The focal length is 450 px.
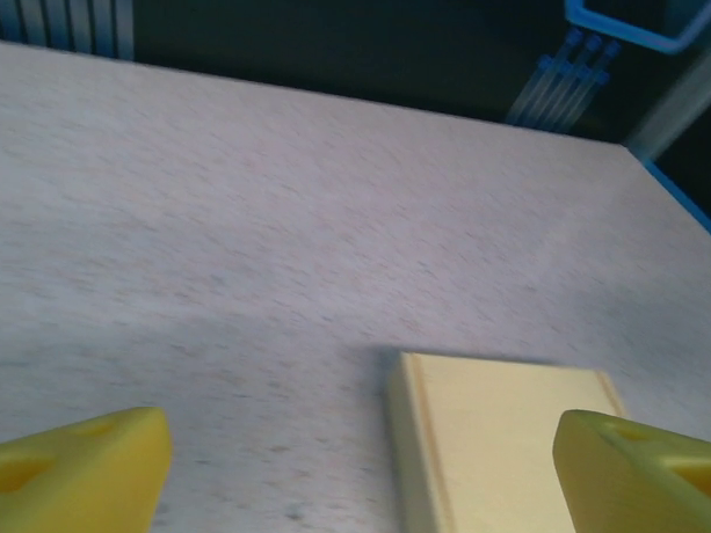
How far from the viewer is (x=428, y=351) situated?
32.6cm

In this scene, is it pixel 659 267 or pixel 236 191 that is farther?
pixel 659 267

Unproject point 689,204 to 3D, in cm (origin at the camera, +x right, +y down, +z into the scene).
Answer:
(51.9, -9.6, 69.5)

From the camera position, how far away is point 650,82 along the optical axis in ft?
2.227

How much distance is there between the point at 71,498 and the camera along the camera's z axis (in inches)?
2.53

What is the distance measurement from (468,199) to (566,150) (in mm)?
274

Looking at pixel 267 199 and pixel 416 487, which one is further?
pixel 267 199

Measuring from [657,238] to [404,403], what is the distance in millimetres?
479

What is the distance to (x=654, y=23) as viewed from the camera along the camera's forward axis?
0.600 m

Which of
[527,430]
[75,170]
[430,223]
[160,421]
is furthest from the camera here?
[430,223]

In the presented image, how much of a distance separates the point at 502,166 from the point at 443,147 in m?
0.080

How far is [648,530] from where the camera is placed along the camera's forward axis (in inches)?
2.55

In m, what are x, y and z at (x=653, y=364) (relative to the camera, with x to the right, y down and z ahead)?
(0.267, 0.088, 0.401)

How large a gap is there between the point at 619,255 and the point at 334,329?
372 mm

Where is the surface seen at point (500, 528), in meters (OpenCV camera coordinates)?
(0.069, 0.125, 0.213)

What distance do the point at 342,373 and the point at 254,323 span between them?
0.215 ft

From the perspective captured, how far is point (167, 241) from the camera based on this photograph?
313 mm

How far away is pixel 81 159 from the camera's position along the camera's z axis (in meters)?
0.336

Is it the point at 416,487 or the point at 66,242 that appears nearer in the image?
the point at 416,487

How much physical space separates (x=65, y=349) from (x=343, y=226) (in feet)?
0.719

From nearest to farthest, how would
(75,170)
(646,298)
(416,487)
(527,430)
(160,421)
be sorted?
(160,421), (416,487), (527,430), (75,170), (646,298)

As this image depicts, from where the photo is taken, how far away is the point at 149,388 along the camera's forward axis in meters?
0.245

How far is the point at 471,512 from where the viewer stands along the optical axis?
0.702 ft
